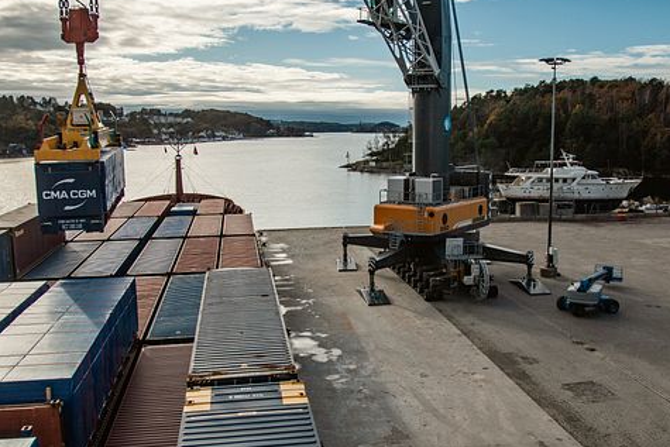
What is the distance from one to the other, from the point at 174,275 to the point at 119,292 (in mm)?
6821

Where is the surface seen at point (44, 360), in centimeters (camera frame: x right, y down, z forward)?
(-522, 248, 1271)

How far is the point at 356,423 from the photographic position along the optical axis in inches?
678

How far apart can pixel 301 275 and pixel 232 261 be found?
26.8 feet

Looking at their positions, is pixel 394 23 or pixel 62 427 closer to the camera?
pixel 62 427

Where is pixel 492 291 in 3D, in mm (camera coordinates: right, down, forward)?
(6768, 2905, 28750)

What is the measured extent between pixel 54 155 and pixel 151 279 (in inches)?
206

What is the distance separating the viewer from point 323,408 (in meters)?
18.2

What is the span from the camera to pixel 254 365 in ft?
46.2

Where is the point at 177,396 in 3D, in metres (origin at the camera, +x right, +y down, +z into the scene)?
(-3.32, 3.68, 14.68)

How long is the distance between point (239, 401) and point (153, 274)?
46.0ft

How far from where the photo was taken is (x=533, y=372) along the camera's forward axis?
20.3 metres

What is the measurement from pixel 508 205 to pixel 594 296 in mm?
39778

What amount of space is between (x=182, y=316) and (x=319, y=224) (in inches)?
2104

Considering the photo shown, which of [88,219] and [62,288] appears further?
[88,219]

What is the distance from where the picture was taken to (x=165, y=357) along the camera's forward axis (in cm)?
1710

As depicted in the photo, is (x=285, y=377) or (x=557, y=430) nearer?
(x=285, y=377)

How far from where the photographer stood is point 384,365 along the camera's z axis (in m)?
21.2

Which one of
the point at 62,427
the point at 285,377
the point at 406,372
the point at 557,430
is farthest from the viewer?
the point at 406,372

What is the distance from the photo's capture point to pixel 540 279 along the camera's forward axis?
31992 millimetres

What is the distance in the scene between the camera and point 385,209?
3108 centimetres

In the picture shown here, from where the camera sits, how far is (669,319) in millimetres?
25217

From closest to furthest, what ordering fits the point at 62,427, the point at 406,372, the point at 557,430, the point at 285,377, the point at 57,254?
the point at 62,427
the point at 285,377
the point at 557,430
the point at 406,372
the point at 57,254
